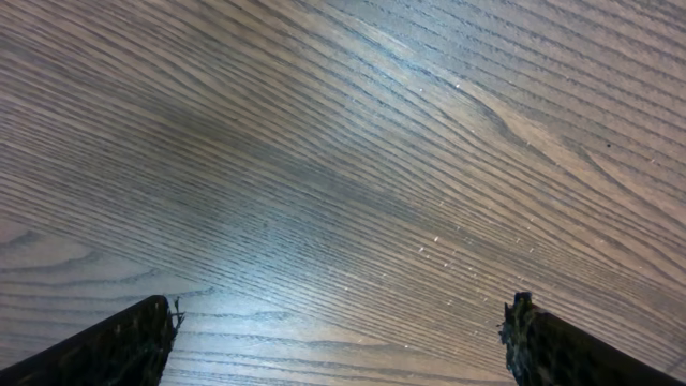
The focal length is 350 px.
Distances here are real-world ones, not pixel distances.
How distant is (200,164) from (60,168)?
6.7cm

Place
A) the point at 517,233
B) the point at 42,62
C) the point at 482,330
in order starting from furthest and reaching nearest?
the point at 482,330 > the point at 517,233 > the point at 42,62

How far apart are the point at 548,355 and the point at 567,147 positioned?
15.8cm

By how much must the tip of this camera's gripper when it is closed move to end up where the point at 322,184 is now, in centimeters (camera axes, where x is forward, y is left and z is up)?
(9.3, 1.1, 3.8)

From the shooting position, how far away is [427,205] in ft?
0.657

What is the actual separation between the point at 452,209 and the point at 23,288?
0.793ft

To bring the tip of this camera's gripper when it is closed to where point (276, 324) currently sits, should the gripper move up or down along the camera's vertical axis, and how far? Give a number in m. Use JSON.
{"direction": "down", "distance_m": 0.047}

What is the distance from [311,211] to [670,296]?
266mm

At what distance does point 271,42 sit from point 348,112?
4.9 centimetres

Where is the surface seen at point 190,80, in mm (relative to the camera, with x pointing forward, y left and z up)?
(164, 73, 53)

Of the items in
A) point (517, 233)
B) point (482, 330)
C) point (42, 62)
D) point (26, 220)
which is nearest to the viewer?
point (42, 62)

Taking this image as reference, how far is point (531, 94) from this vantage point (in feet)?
0.612

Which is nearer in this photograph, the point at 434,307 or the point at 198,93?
the point at 198,93

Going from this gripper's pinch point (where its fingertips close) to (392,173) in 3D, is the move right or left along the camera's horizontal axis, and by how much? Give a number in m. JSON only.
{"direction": "right", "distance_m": 0.027}

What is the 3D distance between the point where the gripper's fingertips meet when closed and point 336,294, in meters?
0.121

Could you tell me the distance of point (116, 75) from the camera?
159 mm

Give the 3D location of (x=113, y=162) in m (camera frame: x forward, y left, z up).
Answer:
(0.171, 0.115, 0.015)

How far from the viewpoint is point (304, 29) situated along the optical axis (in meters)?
0.163

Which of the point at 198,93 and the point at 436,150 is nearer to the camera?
the point at 198,93

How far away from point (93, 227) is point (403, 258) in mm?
171

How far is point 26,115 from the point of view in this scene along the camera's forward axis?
160mm

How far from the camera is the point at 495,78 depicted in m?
0.181

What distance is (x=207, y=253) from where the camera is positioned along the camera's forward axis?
0.193 metres

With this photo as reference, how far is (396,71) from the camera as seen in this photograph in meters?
0.174

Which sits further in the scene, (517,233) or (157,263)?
(517,233)

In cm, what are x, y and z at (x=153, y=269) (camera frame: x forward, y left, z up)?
(19.3, 10.6, -4.2)

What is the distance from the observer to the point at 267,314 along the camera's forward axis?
211mm
